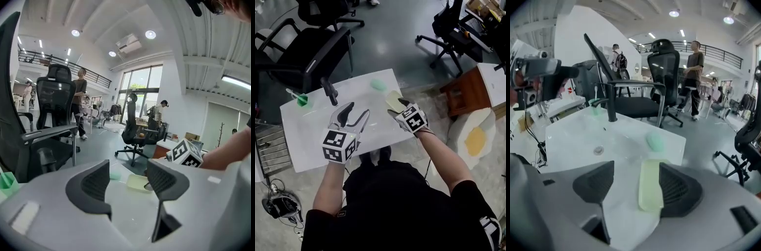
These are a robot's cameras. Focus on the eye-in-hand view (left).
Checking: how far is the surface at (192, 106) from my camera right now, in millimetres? 2500 mm.
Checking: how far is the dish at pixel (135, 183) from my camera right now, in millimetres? 291 mm.
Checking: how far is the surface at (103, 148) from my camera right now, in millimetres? 1518 mm.
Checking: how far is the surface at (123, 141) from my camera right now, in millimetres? 2211 mm.
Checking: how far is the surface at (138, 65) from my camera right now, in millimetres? 4362 mm.
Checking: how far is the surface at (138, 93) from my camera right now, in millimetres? 4725 mm.
